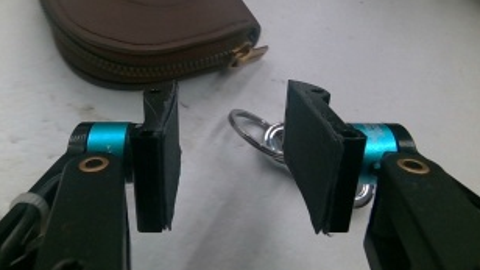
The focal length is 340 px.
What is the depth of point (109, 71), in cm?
13.7
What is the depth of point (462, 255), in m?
0.048
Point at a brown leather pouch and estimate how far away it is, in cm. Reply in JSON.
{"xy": [153, 22], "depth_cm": 13.7}
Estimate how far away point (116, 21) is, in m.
0.133
